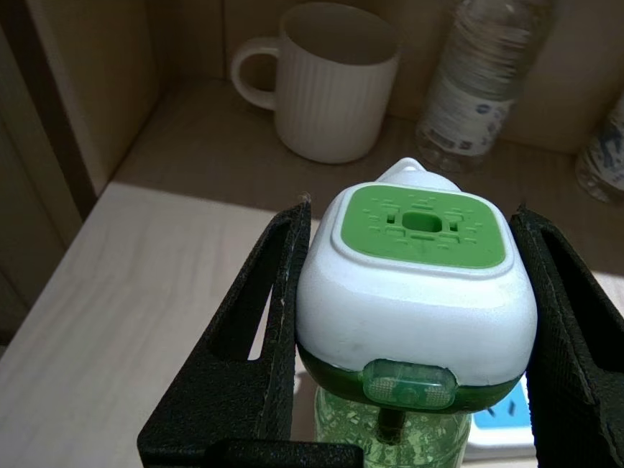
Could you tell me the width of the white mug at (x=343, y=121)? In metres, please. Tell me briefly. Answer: 0.118 m
